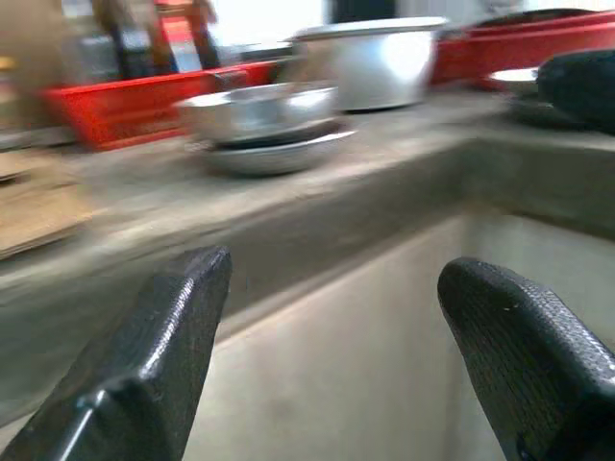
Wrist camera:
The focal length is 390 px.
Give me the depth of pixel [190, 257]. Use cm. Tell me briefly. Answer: Pixel [190, 257] is at a depth of 8.9 cm.
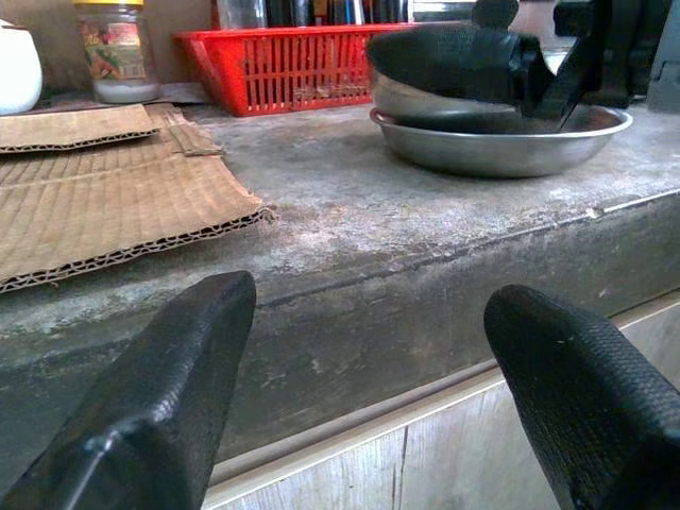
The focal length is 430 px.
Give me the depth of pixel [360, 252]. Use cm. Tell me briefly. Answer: Pixel [360, 252] is at a depth of 17.5 cm.
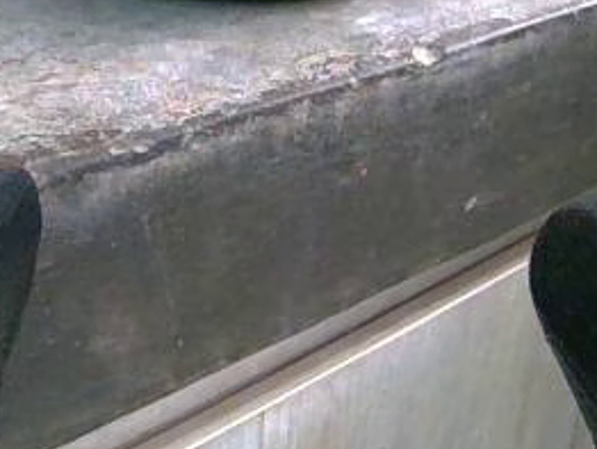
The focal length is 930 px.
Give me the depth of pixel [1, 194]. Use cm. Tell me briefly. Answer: Pixel [1, 194] is at a depth of 9.2 cm.
